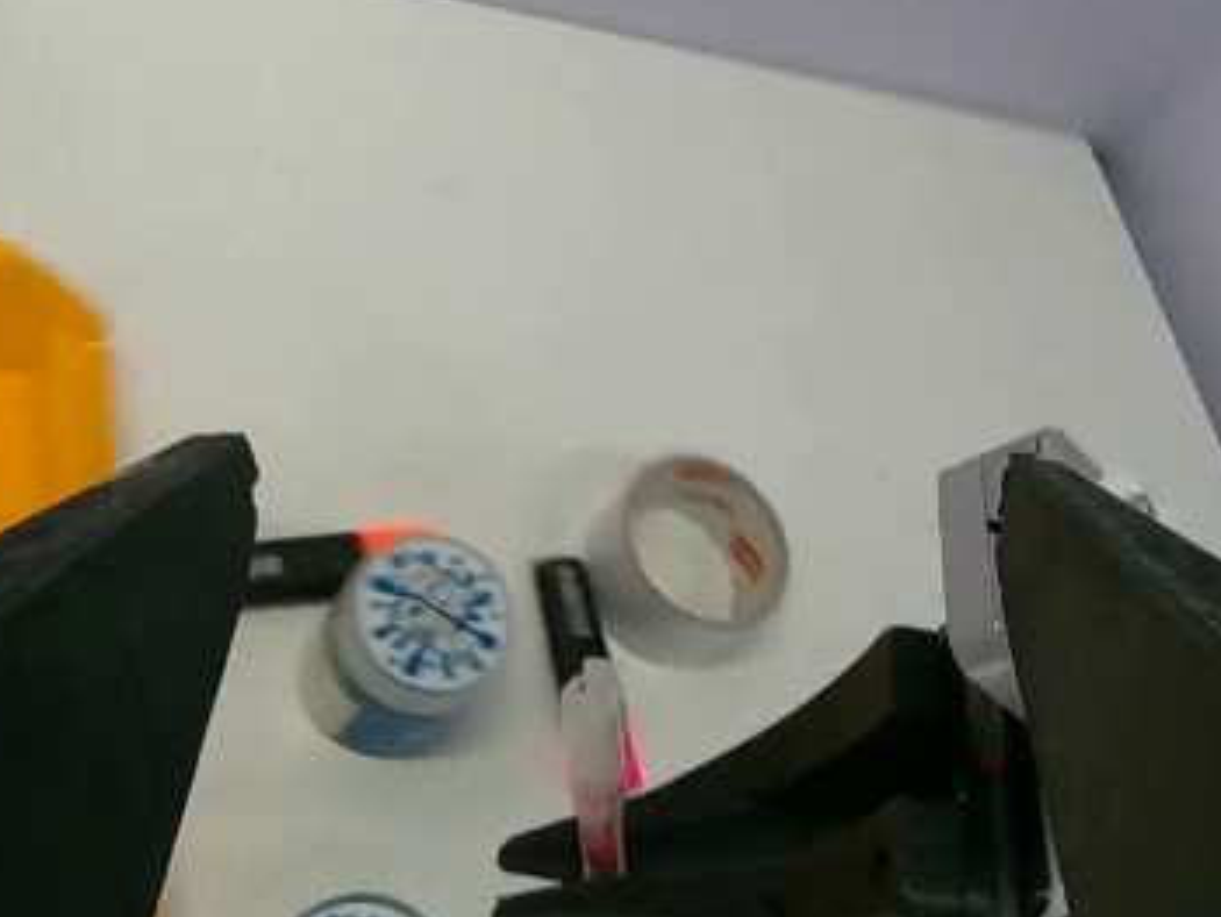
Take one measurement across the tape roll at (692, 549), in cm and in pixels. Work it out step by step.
Real span ~ 9.5 cm
Edges: (623, 644), (750, 486)
Apparent span = sqrt((750 - 623)**2 + (644 - 486)**2) = 203 px
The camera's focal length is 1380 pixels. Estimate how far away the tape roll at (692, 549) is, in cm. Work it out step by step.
Depth = focal length * real span / apparent span = 1380 * 9.5 / 203 = 64.6 cm
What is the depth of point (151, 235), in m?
0.608
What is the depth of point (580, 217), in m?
0.737
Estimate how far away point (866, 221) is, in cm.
85.0
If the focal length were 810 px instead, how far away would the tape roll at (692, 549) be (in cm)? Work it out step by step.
Depth = focal length * real span / apparent span = 810 * 9.5 / 203 = 37.9 cm
